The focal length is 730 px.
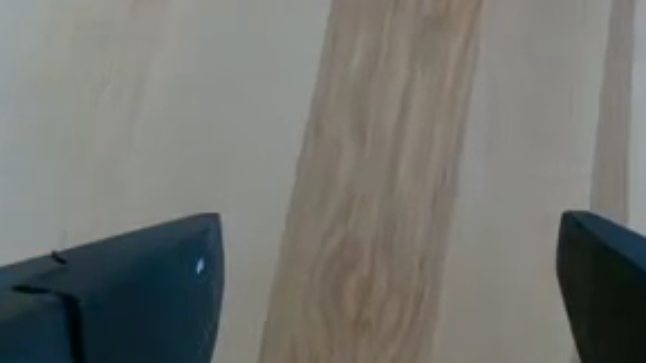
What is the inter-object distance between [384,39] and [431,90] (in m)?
0.020

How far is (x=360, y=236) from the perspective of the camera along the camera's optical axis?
198 millimetres

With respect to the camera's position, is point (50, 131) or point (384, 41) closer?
point (50, 131)

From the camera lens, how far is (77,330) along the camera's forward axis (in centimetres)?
6.6

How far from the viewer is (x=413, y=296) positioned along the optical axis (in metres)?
0.201

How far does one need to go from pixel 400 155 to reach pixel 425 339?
50 millimetres

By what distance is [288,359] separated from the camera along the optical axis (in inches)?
7.48

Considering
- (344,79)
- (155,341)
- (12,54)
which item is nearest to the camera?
(155,341)

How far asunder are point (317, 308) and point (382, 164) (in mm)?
43

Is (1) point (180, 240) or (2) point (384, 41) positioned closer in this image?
(1) point (180, 240)

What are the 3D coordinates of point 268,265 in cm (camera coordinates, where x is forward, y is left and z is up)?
(19.1, 1.4, -2.1)

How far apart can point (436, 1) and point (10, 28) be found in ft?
0.384

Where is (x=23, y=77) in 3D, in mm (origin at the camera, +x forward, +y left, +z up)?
(177, 74, 26)

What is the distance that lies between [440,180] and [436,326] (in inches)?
1.58

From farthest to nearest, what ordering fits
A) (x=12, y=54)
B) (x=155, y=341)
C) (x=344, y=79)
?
(x=344, y=79)
(x=12, y=54)
(x=155, y=341)

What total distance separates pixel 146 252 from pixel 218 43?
0.111 meters

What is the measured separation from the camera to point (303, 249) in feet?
0.635

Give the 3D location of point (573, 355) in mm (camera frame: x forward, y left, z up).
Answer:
(213, -72, -50)

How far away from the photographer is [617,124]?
0.225 meters

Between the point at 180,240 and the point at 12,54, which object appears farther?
the point at 12,54

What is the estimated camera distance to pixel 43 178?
0.177m

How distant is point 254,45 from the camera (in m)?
0.194

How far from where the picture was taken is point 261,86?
19.4cm
